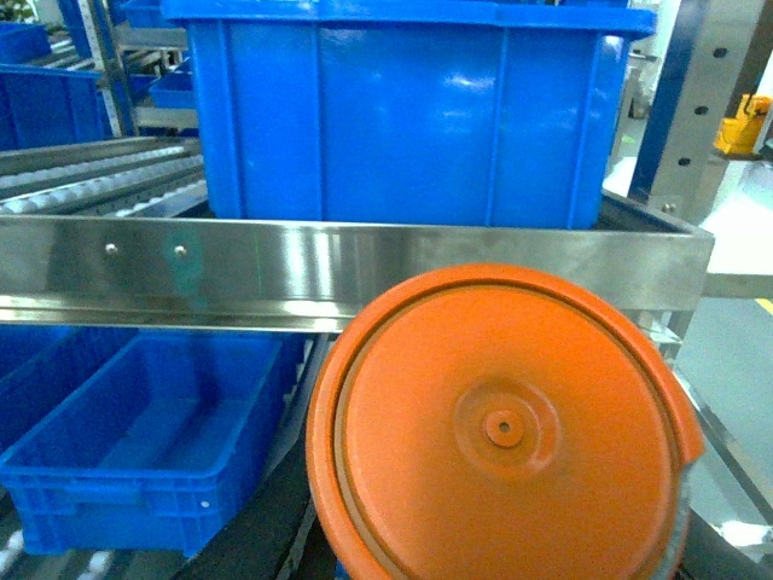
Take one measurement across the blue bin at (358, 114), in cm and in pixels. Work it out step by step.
True size ~ 31.3 cm
Endpoints: (199, 114), (615, 114)
Size in the image = 615 - 199 = 416 px
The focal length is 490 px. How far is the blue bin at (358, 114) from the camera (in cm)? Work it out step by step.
Distance from the camera = focal length * true size / size in the image = 490 * 31.3 / 416 = 36.9 cm
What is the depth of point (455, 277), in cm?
6.7
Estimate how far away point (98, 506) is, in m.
0.689
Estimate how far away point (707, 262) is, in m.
0.396
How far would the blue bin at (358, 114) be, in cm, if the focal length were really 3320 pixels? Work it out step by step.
Distance from the camera = focal length * true size / size in the image = 3320 * 31.3 / 416 = 249.8 cm
